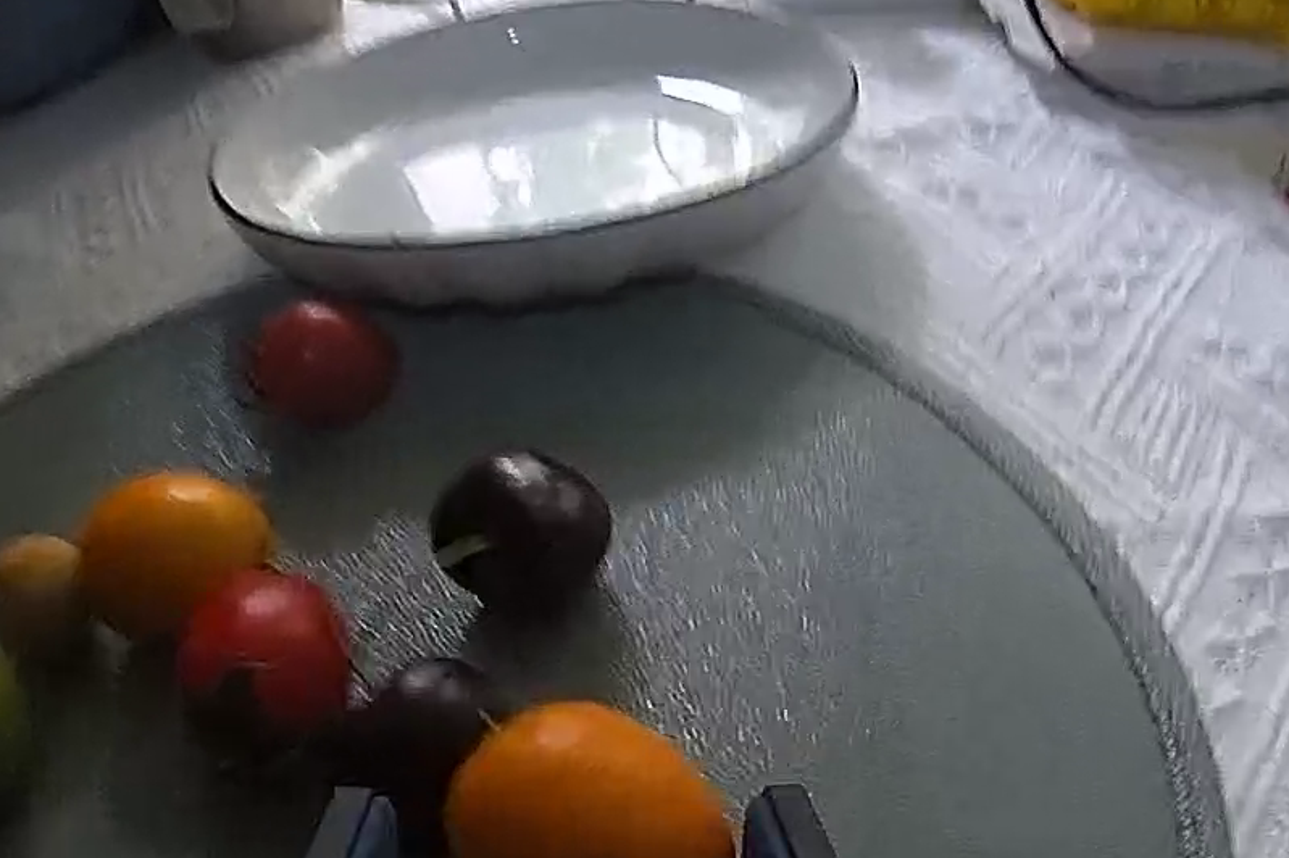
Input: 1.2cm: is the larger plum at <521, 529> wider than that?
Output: Yes.
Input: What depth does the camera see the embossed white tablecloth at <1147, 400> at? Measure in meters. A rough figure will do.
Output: Maybe 0.18m.
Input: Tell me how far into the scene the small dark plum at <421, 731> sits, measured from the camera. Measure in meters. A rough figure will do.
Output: Its depth is about 0.13m.
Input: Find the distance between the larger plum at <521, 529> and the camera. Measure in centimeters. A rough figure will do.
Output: It's 15cm away.
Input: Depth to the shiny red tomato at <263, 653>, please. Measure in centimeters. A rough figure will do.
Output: The shiny red tomato at <263, 653> sits about 14cm away.
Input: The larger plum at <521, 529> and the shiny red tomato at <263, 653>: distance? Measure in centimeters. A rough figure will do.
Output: approx 4cm
